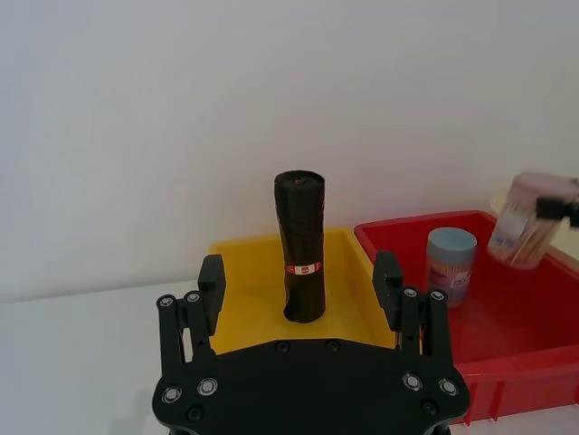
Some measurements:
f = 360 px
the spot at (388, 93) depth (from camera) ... 42.3 cm
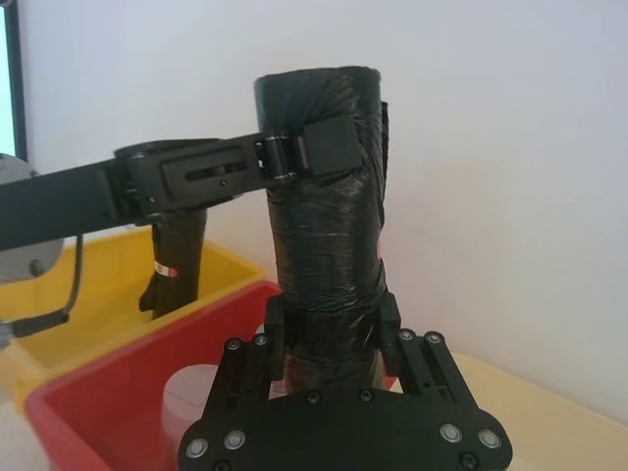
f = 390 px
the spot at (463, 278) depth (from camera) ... 35.3 cm
